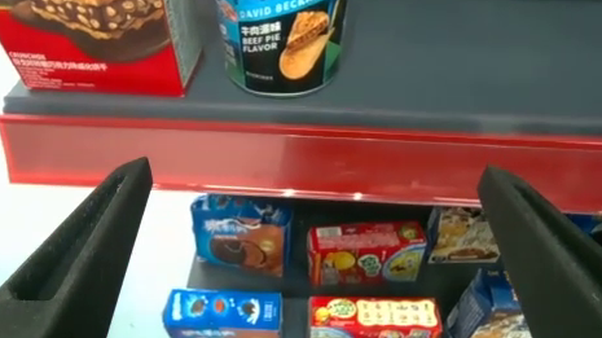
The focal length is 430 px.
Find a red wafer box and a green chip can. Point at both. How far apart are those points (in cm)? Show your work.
Red wafer box: at (79, 27), depth ≈ 20.1 cm
Green chip can: at (281, 27), depth ≈ 19.8 cm
Difference across the image ≈ 9.6 cm
Depth difference = 20.1 - 19.8 = 0.3 cm
Total distance = sqrt(difference across the image^2 + depth difference^2) = sqrt(9.6^2 + 0.3^2) = 9.6 cm
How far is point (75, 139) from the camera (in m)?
0.226
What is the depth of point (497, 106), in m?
0.218
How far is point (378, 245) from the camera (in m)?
0.523
